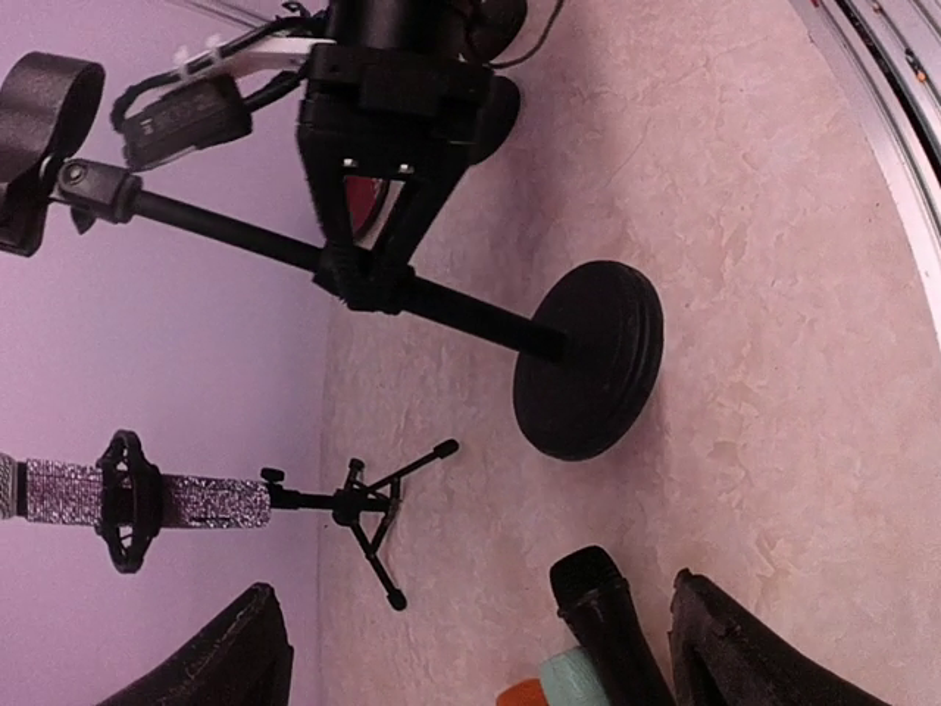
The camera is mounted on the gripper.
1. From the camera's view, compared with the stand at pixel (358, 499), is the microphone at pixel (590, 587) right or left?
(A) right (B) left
A
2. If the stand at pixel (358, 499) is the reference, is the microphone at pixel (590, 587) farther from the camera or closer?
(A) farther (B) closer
B
